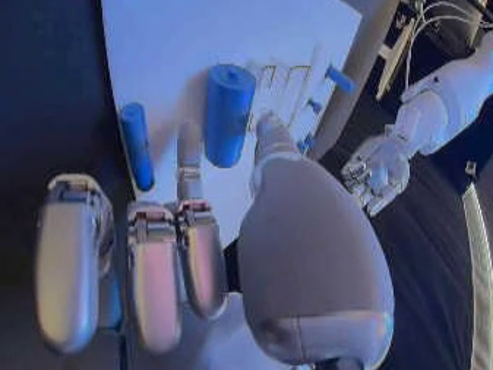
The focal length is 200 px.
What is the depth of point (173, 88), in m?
0.12
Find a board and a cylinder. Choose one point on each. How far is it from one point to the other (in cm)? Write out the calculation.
Board: pixel (202, 24), depth ≈ 10.6 cm
Cylinder: pixel (230, 114), depth ≈ 12.6 cm
Offset across the image ≈ 4.6 cm
Depth offset = 12.6 - 10.6 = 2.0 cm
Distance = sqrt(offset across the image^2 + depth offset^2) = sqrt(4.6^2 + 2.0^2) = 5.0 cm
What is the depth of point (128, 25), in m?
0.08
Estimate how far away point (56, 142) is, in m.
0.08
